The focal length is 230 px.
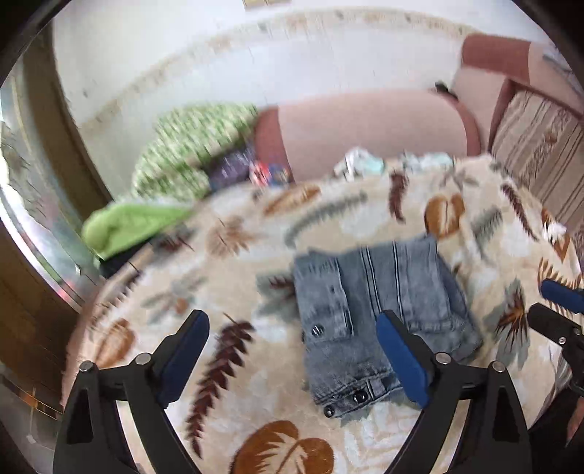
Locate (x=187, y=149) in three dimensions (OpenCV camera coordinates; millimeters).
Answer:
(-307, -299, 560)

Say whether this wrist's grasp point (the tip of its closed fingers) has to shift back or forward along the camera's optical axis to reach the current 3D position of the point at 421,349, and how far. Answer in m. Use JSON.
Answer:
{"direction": "back", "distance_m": 0.059}

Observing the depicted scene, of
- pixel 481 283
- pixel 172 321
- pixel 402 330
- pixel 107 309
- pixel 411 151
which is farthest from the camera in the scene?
pixel 411 151

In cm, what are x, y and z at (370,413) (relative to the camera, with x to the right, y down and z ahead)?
(8.9, 18.3, 19.1)

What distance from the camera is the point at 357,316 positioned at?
0.776 feet

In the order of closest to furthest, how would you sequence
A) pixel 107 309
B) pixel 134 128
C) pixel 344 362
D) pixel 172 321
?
pixel 344 362 → pixel 172 321 → pixel 107 309 → pixel 134 128

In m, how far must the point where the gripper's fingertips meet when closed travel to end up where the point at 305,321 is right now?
0.130

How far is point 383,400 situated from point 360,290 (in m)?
0.142

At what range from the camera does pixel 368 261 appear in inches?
11.53

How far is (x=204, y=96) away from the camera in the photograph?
0.701 metres

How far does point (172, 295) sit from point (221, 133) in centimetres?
49.1

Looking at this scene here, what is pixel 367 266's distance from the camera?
0.290 m

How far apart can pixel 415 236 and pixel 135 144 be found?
1186 mm

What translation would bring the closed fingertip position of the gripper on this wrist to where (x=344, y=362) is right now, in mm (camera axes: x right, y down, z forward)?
(53, 76, 67)

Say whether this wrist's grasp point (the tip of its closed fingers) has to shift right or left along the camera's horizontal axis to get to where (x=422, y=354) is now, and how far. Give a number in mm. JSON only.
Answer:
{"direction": "right", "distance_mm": 51}

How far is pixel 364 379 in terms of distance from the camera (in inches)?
7.13

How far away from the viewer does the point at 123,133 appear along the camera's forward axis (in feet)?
2.466

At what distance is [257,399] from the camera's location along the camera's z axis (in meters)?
0.236

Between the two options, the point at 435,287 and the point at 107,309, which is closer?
the point at 435,287

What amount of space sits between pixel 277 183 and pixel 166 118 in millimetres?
551

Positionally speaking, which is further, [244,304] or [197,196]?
[197,196]

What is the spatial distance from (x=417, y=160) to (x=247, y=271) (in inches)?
22.80

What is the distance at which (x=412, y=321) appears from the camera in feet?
0.748

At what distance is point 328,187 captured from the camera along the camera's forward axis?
1.893 feet

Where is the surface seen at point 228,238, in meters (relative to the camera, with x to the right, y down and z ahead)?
(-0.143, -0.027, 0.498)

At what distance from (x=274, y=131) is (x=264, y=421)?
0.696 meters

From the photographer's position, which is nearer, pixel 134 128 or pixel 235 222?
pixel 235 222
